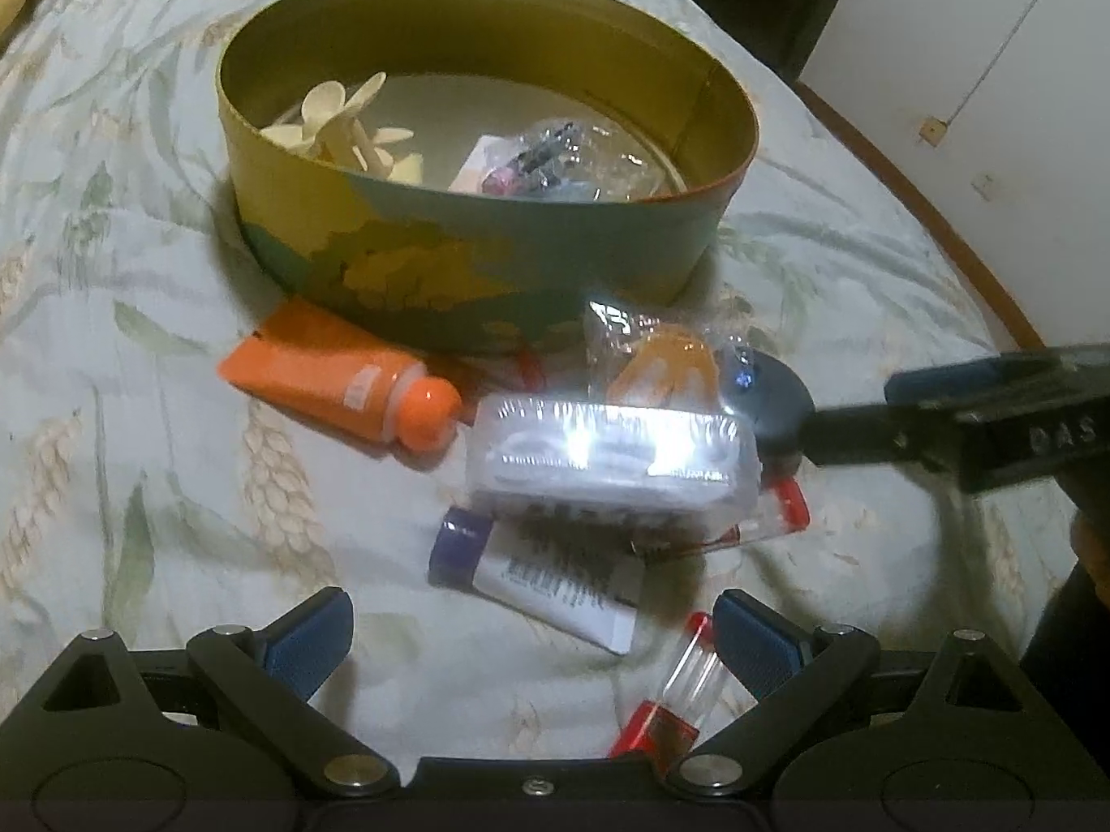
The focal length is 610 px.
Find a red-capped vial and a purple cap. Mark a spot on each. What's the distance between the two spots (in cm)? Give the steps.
Red-capped vial: at (664, 726), depth ≈ 18.9 cm
Purple cap: at (461, 539), depth ≈ 20.1 cm
Difference in the image plane ≈ 9.4 cm
Depth difference = 20.1 - 18.9 = 1.2 cm
Total distance = √(difference in the image plane² + depth difference²) = √(9.4² + 1.2²) = 9.5 cm
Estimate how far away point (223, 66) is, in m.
0.219
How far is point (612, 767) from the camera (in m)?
0.063
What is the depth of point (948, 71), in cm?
145.4
